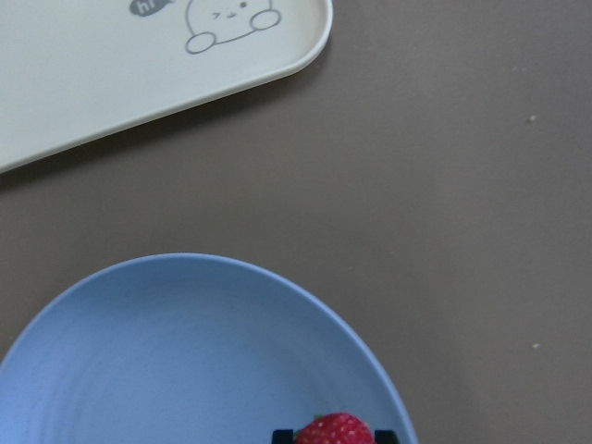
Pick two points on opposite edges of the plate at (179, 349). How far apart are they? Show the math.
Real size ≈ 18.2 cm
Opposite edges: (12, 348), (367, 348)
Size in pixels = 367 − 12 = 355 px
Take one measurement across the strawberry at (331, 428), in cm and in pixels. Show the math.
Real size ≈ 2.0 cm
Opposite edges: (304, 428), (367, 428)
Size in pixels = 367 − 304 = 63 px
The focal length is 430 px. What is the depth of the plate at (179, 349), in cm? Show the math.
Depth = focal length × real size ÷ size in pixels = 430 × 18.2 ÷ 355 = 22.0 cm
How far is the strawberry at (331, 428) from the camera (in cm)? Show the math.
Depth = focal length × real size ÷ size in pixels = 430 × 2.0 ÷ 63 = 13.7 cm
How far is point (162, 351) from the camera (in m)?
0.233
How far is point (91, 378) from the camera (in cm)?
23.4
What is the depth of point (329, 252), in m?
0.232
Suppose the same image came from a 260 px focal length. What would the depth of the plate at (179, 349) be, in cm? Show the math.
Depth = focal length × real size ÷ size in pixels = 260 × 18.2 ÷ 355 = 13.3 cm
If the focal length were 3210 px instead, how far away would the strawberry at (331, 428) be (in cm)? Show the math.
Depth = focal length × real size ÷ size in pixels = 3210 × 2.0 ÷ 63 = 101.9 cm
